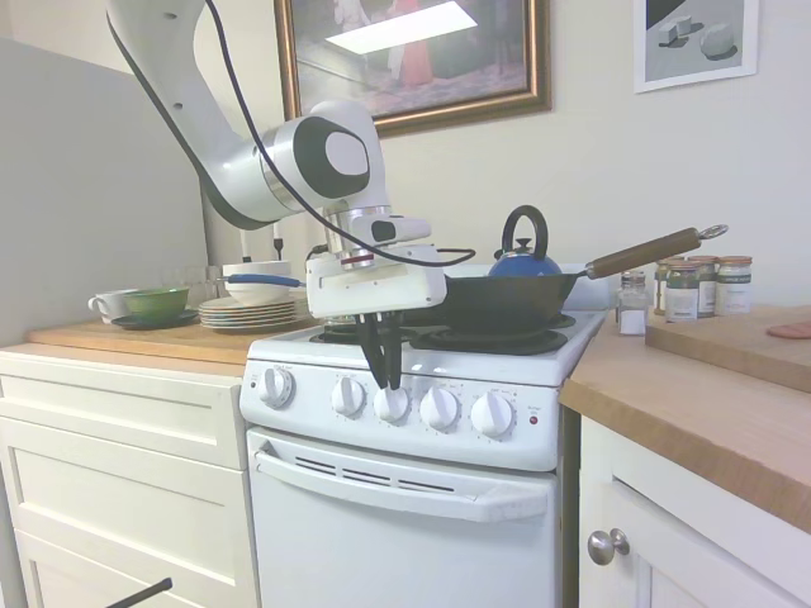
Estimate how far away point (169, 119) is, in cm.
51.5
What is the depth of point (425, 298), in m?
0.568
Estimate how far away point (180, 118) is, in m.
0.511
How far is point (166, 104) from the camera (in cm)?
50.1
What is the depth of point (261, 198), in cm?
53.3
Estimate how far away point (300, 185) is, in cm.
50.6
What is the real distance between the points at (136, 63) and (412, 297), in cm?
35.8
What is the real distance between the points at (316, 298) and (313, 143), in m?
0.229
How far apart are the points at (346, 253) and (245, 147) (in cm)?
16.3
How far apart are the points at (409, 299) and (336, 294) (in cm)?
11.4
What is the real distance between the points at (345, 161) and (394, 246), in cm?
10.8
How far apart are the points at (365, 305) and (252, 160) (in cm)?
21.1
